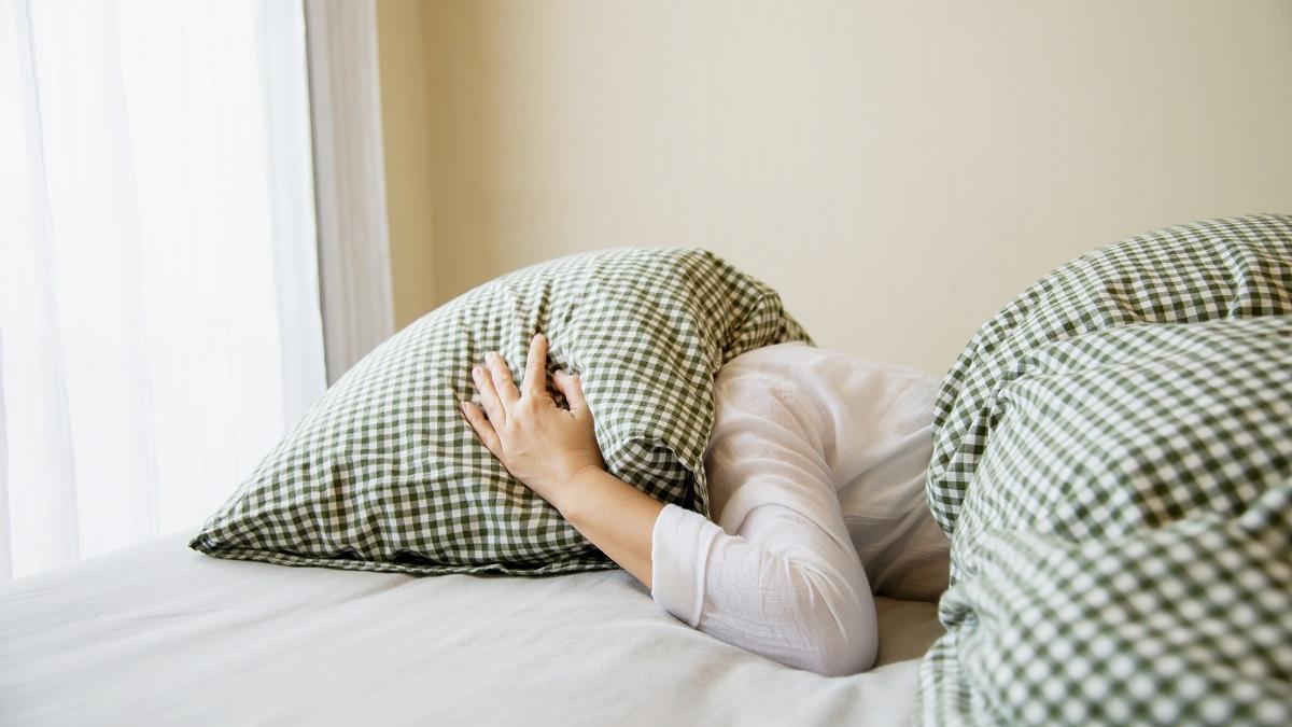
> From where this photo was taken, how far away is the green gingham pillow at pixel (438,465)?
1.22 meters
